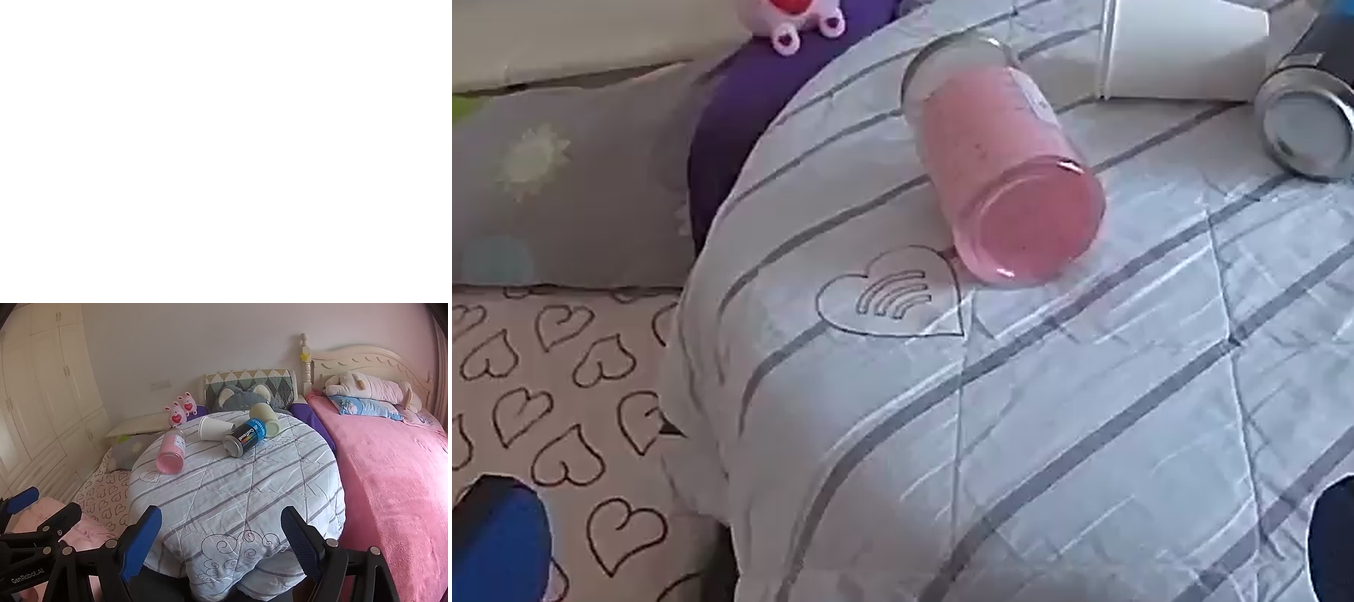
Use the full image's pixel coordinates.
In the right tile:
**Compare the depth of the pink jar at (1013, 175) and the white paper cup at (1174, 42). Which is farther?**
That's the white paper cup.

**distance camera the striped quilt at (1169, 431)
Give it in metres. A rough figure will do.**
0.33 metres, roughly.

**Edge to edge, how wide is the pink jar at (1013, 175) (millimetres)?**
It's about 63 millimetres across.

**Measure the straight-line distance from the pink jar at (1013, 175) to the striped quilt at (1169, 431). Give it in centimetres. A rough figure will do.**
Straight line: 12 centimetres.

